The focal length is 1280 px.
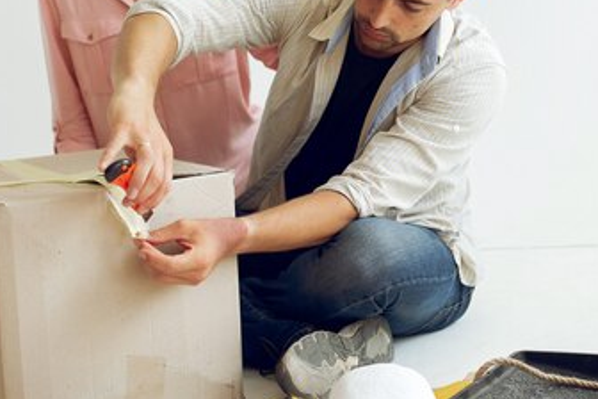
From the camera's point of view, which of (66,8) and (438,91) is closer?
(438,91)

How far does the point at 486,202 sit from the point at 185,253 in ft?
5.11

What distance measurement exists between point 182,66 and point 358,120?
47 centimetres

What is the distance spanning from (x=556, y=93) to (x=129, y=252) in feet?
5.47

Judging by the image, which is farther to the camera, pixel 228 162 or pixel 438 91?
pixel 228 162

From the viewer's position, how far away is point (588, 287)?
2779 millimetres

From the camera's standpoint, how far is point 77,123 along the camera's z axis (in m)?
2.62

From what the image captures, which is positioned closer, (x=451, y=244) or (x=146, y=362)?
(x=146, y=362)

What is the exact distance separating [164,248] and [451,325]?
788 mm

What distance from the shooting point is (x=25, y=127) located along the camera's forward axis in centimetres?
315

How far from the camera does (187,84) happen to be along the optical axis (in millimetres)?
2553

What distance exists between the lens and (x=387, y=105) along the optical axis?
7.03 ft

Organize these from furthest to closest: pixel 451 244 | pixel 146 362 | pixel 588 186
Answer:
pixel 588 186, pixel 451 244, pixel 146 362

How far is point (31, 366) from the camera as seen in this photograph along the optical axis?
1.78 m

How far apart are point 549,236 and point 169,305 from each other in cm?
159

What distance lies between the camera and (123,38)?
2.08 meters

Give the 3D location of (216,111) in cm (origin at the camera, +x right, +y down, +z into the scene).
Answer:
(-17, -18, 258)

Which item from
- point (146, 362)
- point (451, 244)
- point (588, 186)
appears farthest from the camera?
point (588, 186)

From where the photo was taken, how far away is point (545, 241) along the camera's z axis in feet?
10.7

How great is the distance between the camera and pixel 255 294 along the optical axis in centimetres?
230

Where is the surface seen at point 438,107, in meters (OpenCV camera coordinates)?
(0.23, -0.15, 2.13)

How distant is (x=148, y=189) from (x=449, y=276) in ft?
2.20

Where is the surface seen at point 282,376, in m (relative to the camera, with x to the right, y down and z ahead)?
(-0.03, 0.28, 2.05)
